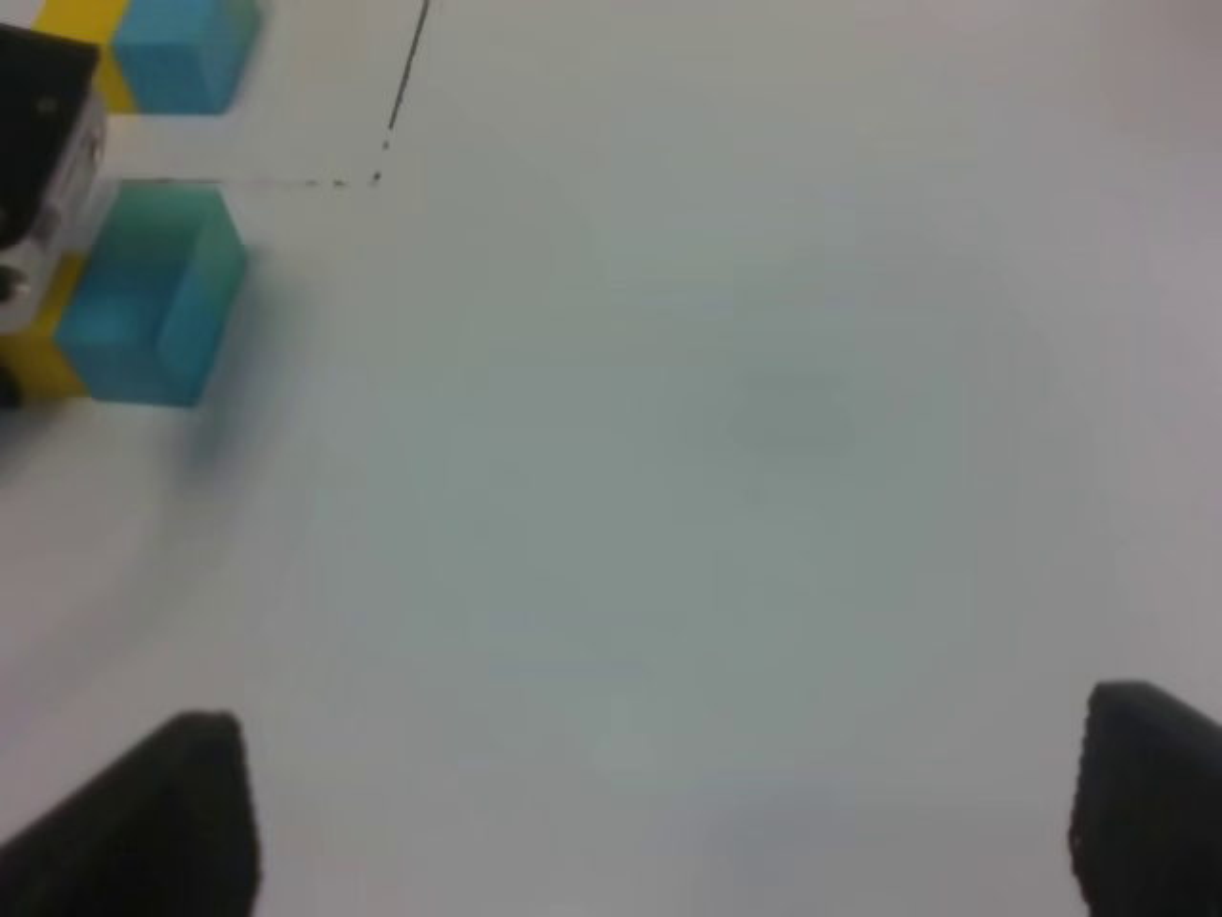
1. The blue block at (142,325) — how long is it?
88mm
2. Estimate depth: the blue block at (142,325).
419mm
